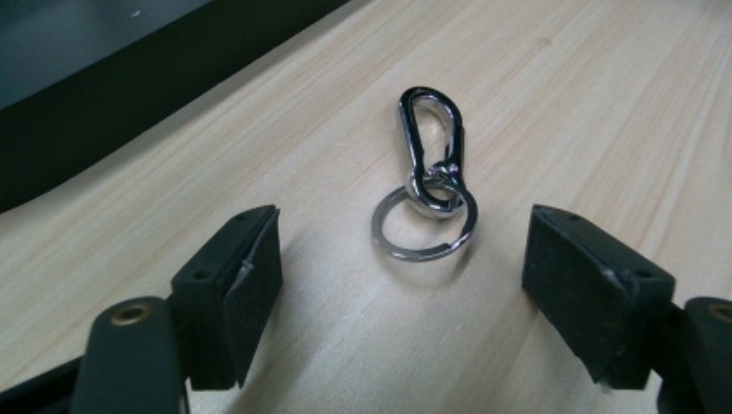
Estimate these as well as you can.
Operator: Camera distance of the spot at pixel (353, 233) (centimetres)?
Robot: 11.3 cm from the camera.
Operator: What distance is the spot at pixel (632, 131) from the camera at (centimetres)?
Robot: Roughly 13.3 cm.
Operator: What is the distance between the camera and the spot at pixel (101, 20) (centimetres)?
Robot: About 16.0 cm.
